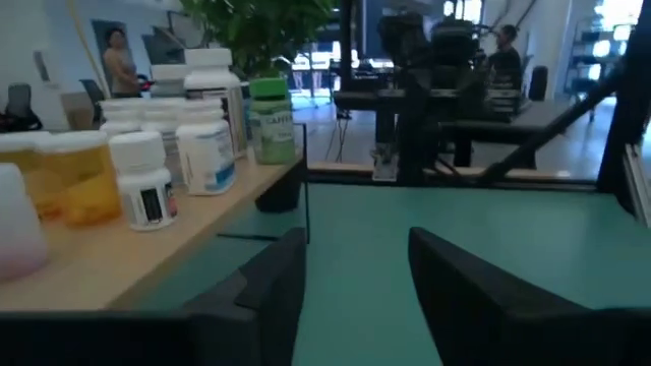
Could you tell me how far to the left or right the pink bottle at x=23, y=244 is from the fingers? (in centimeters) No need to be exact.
I'd say 18 centimeters left.

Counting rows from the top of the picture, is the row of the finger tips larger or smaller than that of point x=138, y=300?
The row number is smaller for the finger tips.

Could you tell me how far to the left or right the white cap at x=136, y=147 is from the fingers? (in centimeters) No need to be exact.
I'd say 14 centimeters left.

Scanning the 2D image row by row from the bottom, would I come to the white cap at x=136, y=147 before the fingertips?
No.

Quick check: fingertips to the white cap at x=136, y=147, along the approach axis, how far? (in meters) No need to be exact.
0.12 meters from the fingertips.

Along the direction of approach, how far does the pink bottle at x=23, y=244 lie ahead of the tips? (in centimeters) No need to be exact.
7 centimeters along the approach axis.

